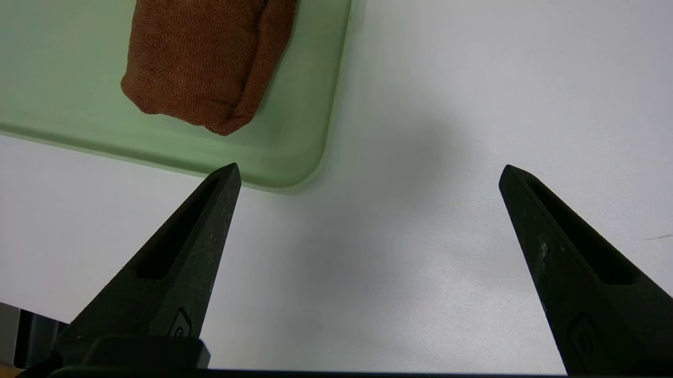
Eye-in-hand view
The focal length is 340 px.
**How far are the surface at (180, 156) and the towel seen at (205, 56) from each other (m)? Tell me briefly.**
Approximately 0.091 m.

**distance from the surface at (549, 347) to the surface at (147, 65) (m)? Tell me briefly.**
0.275 m or so.

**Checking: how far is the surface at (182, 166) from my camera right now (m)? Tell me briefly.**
It's 0.241 m away.

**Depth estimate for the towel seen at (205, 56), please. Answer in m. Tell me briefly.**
0.173 m, roughly.

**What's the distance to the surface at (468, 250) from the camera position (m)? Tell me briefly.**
About 0.208 m from the camera.

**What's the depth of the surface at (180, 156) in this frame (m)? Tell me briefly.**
0.240 m or so.

